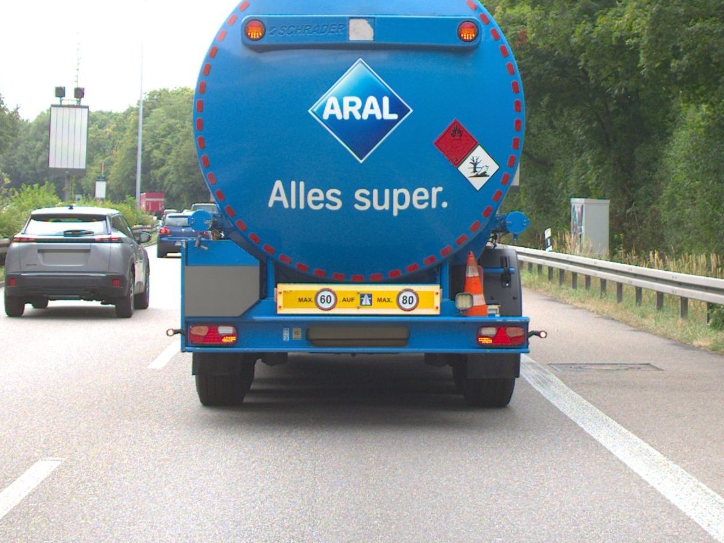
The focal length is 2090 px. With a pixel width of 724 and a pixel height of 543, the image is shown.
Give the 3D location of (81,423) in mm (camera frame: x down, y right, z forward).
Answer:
(1102, -2050, 15230)

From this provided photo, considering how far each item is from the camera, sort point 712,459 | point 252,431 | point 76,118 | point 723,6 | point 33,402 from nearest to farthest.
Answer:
point 712,459
point 252,431
point 33,402
point 723,6
point 76,118

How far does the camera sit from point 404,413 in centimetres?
1620

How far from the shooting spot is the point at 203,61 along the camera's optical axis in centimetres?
1404

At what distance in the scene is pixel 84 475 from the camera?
12.2m

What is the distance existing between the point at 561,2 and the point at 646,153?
12.8 metres

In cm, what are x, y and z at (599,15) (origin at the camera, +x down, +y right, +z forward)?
(-506, 473, 4150)

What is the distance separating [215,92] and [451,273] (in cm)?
324

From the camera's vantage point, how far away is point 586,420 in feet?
51.8

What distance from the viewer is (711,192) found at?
46.3 m

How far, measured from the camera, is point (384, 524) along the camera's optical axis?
34.3 feet

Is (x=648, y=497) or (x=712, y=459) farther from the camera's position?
(x=712, y=459)

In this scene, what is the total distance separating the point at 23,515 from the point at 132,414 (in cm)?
512

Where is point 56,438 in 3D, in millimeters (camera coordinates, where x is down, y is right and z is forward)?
(1127, -2075, 14193)

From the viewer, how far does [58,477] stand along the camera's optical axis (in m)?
12.1

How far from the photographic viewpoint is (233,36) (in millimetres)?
14126

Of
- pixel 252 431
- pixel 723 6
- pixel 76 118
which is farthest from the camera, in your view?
pixel 76 118

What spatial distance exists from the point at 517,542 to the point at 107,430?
17.7 ft

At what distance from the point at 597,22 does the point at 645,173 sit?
1527cm

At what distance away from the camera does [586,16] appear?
41.7m

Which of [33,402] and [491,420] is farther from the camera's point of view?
[33,402]

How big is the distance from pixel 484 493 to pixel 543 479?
514 mm
